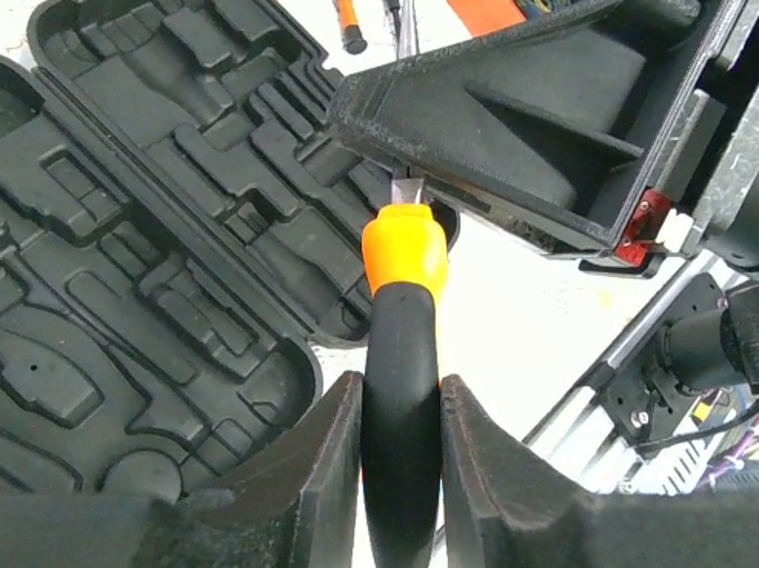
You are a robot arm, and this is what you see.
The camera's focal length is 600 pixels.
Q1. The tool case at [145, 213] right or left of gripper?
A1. left

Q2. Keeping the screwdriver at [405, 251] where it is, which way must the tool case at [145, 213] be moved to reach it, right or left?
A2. right

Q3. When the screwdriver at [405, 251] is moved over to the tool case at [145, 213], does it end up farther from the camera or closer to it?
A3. farther

